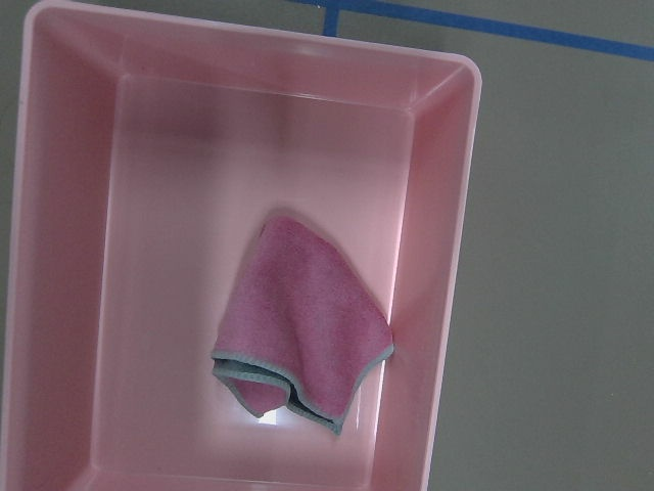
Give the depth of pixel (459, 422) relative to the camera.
38.6 cm
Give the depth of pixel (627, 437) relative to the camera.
39.7 cm
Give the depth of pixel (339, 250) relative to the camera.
36.7 cm
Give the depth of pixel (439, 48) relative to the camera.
35.8 cm
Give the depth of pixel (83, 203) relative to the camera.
31.6 cm
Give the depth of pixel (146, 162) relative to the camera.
34.8 cm
